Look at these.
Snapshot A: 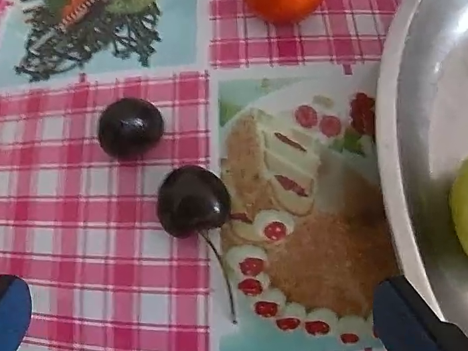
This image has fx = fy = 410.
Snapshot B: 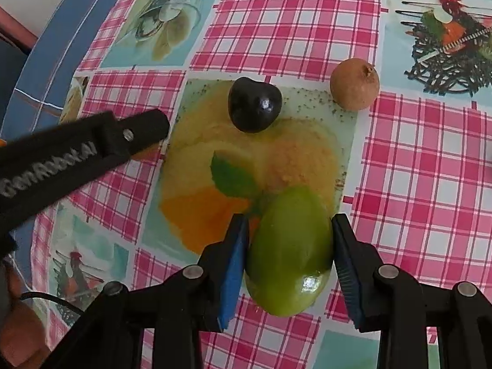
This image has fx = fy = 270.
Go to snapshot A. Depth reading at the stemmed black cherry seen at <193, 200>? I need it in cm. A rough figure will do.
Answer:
Close to 15 cm.
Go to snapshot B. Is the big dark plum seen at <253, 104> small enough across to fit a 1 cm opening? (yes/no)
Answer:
No.
